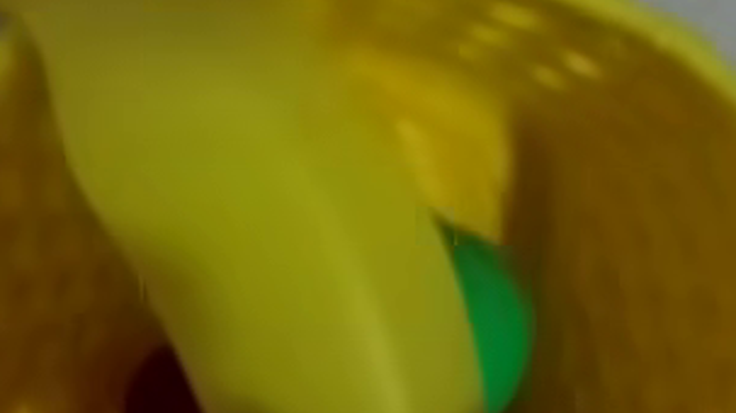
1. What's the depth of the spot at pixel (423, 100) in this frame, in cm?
Approximately 29.4cm.
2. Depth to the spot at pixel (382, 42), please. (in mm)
276mm or so.
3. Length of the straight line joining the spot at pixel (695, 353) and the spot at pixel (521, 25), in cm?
Roughly 9.4cm in a straight line.
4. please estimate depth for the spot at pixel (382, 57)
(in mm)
The camera is 287mm from the spot at pixel (382, 57).
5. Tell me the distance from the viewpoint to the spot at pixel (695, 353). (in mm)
The depth is 226mm.
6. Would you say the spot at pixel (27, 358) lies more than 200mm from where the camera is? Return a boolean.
true
